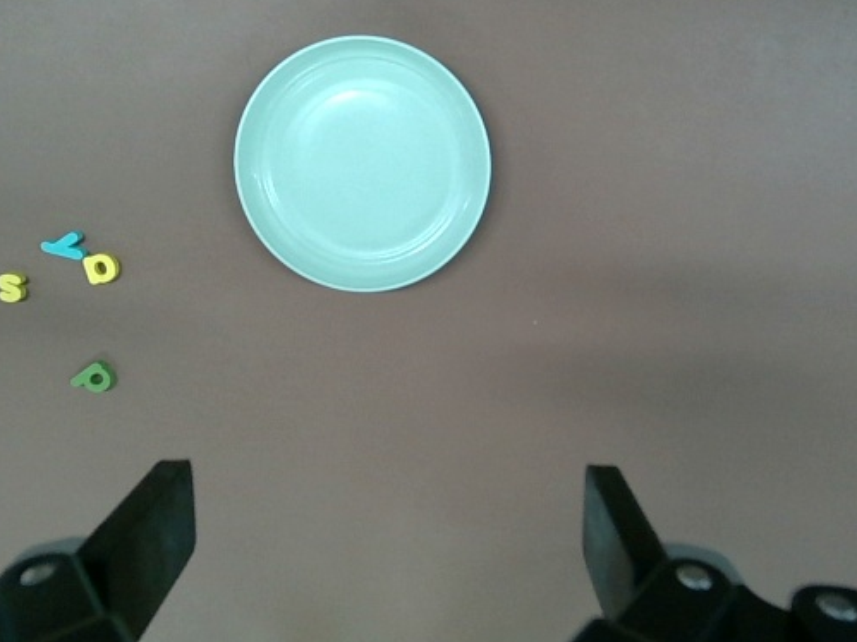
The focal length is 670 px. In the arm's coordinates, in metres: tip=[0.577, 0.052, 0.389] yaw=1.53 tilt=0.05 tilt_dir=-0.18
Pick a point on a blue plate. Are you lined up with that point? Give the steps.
Blue plate: at (363, 157)
Where the gripper would land: (424, 233)
Offset right in the image: about -0.048 m
Offset up in the image: about 0.063 m
Image right, in the arm's axes = (cos(yaw), sin(yaw)) = (cos(1.53), sin(1.53)) = (0.041, 0.999)
Image up, in the arm's axes = (-sin(yaw), cos(yaw)) = (-0.999, 0.041)
Move = offset right * image right + offset up * image up = -0.048 * (0.041, 0.999) + 0.063 * (-0.999, 0.041) = (-0.065, -0.045) m
Target = tip + move = (0.577, 0.052) + (-0.065, -0.045) = (0.512, 0.007) m
Length of the move = sqrt((-0.065)^2 + (-0.045)^2) = 0.079 m
Lined up (within 0.02 m)? 0.079 >= 0.02, so no
